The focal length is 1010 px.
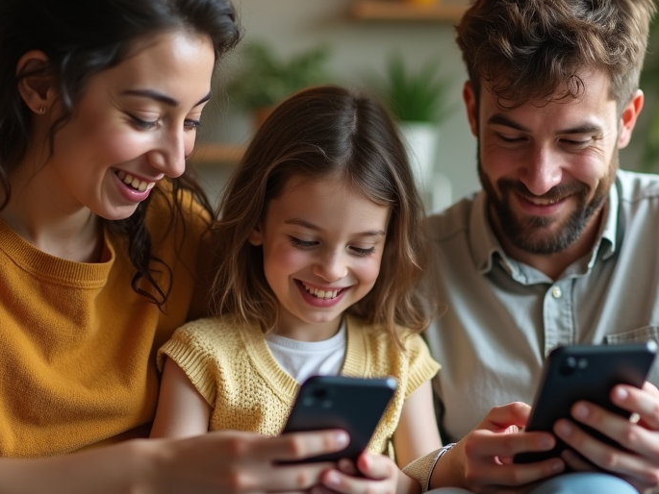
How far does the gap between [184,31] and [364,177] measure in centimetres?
34

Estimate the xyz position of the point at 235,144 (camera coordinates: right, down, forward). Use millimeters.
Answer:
(-394, -429, 4282)

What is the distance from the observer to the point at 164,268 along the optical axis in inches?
61.7

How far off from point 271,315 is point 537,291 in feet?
1.47

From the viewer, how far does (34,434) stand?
4.61 ft

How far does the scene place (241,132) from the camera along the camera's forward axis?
4.36 m

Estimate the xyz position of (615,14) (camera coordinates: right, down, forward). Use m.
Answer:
(0.46, -0.37, 1.60)

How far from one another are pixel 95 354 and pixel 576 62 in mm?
833

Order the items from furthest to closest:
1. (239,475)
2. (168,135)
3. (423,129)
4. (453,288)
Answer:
1. (423,129)
2. (453,288)
3. (168,135)
4. (239,475)

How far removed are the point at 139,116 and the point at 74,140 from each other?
0.09 meters

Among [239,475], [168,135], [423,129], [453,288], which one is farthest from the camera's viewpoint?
[423,129]

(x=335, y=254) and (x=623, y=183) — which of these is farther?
(x=623, y=183)

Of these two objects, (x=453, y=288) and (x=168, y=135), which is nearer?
(x=168, y=135)

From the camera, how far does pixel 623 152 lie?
4.28m

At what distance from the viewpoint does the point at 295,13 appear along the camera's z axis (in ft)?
14.2

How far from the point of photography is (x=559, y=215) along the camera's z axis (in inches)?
63.7

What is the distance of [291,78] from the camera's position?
3992 mm

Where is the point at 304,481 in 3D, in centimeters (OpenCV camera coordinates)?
(-3, 27, 117)

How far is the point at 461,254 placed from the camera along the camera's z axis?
175 cm

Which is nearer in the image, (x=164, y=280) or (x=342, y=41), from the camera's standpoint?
(x=164, y=280)

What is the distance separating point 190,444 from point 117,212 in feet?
1.19

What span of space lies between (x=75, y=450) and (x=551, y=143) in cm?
83

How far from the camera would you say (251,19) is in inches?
171
